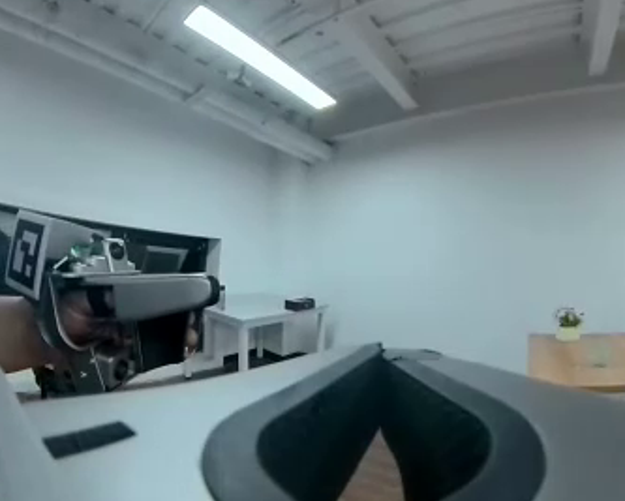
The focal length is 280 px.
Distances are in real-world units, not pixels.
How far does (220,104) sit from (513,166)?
2.39m

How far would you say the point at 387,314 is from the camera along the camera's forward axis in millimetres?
2578

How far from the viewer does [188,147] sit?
2.65 m

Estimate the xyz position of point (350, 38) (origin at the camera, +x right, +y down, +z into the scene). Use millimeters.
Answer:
(187, -1362, 1512)

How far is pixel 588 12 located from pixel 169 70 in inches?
114.17

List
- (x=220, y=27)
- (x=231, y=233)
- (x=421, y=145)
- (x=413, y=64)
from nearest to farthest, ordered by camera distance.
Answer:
(x=220, y=27)
(x=413, y=64)
(x=421, y=145)
(x=231, y=233)

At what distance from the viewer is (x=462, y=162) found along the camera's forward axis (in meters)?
2.08

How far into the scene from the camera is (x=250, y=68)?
94.35 inches

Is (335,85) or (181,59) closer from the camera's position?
(181,59)

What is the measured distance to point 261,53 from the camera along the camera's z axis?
1422 millimetres

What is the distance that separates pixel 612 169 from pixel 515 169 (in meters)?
0.76

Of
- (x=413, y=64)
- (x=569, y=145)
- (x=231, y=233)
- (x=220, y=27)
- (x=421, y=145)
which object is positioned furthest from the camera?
(x=231, y=233)

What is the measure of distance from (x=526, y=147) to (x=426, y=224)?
3.492ft

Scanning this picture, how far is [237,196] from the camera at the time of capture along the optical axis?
121.75 inches

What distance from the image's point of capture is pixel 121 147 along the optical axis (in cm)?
221.4

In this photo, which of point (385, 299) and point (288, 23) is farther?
point (385, 299)

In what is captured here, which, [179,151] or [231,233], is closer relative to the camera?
[179,151]

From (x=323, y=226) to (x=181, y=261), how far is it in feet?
5.25

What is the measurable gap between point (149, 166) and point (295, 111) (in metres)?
1.75

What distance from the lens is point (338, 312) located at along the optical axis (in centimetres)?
296.9

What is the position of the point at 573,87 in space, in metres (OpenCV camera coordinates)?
(1.891, -1.165, 1.295)

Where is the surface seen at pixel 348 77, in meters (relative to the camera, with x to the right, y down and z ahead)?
(0.285, -1.636, 2.374)

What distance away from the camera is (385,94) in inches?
98.23
